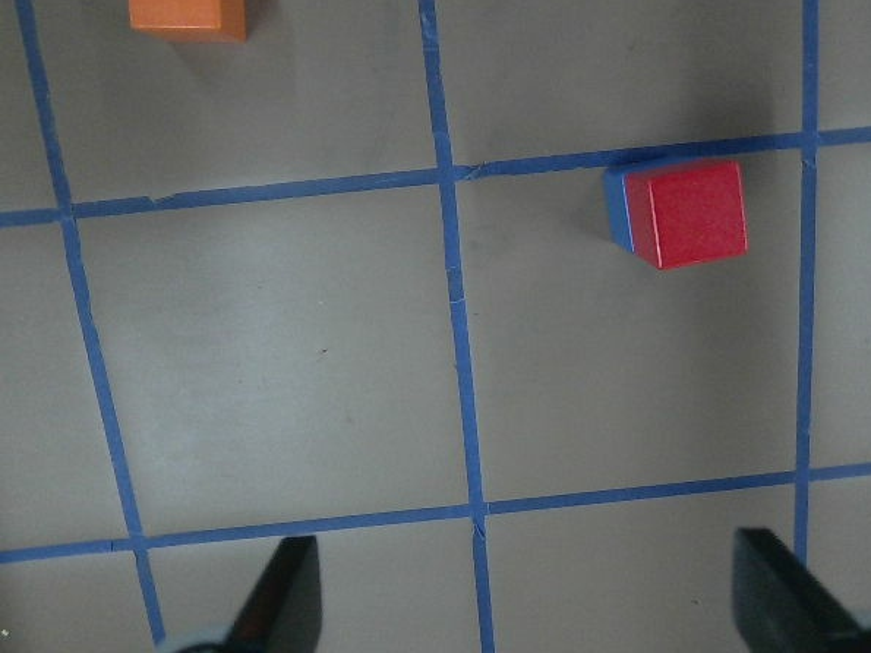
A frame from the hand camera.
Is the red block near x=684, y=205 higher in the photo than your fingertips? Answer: yes
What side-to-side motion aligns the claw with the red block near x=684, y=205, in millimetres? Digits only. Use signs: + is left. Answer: -97
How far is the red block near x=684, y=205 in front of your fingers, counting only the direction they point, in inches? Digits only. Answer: 8.0
